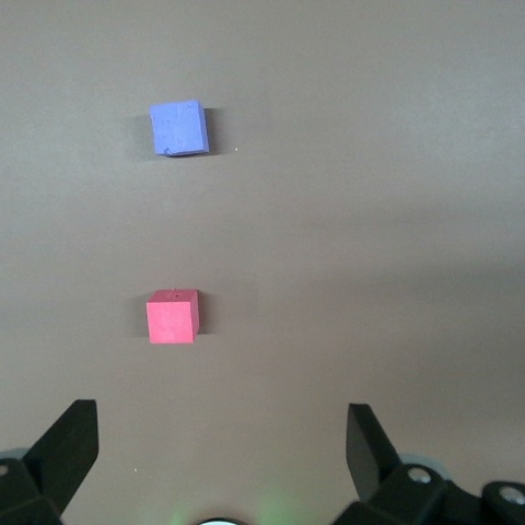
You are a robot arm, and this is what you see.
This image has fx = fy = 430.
(1) If the gripper needs to retreat from the purple-blue cube at pixel (x=181, y=128), does it go right or left from the camera's viewpoint?
Solution: right
(2) If x were measured leftward from the right edge, which of the purple-blue cube at pixel (x=181, y=128) and the image centre would have the higher x, the object or the centre?
Solution: the object
